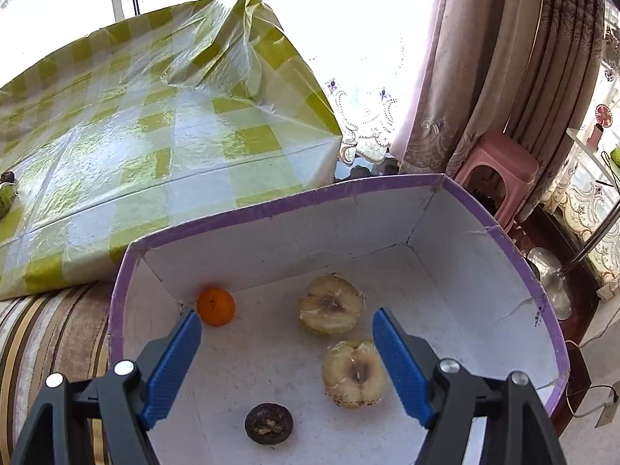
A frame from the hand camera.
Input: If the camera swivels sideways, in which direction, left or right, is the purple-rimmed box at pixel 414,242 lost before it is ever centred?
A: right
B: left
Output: B
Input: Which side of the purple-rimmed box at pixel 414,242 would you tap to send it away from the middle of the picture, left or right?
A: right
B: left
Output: B
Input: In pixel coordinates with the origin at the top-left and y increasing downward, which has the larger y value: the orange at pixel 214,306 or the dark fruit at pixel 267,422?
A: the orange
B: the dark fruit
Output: B
